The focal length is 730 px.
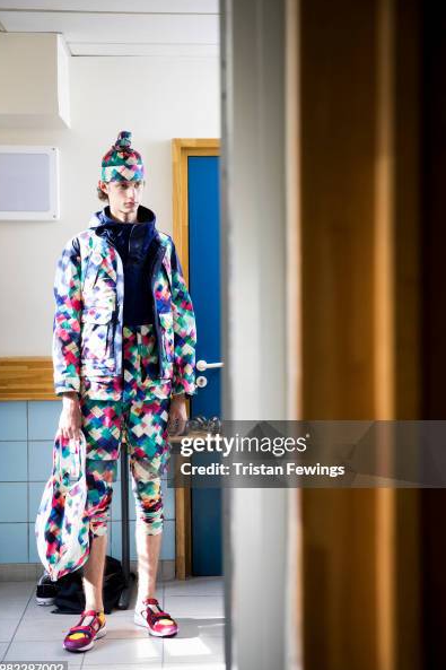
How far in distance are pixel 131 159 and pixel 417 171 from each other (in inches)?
80.3

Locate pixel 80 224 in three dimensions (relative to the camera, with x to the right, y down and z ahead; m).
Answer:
(-0.60, -0.47, 3.09)

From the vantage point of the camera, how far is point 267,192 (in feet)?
2.12

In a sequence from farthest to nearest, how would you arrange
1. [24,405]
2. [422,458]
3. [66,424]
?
[24,405] > [66,424] > [422,458]

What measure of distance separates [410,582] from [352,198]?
12.6 inches

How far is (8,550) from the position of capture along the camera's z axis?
10.1 ft

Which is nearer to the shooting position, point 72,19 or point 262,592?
point 262,592

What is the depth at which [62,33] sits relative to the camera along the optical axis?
9.28ft

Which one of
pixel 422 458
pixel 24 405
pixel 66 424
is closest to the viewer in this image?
pixel 422 458

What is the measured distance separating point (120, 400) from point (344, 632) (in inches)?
74.7

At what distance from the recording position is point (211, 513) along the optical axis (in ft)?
10.3

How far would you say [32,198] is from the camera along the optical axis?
3.06m

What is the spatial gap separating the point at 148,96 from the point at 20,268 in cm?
90

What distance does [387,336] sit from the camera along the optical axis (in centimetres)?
60

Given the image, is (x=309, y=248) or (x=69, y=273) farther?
(x=69, y=273)

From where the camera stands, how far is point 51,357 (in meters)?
3.05

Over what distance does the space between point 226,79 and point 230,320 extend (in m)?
0.22

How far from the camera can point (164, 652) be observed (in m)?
2.39

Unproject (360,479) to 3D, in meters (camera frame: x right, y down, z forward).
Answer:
(0.11, 0.12, 0.60)

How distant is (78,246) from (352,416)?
1.97 meters

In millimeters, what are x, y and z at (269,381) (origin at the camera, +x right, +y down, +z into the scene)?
(41, 41, 650)

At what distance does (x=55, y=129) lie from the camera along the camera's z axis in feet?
10.1
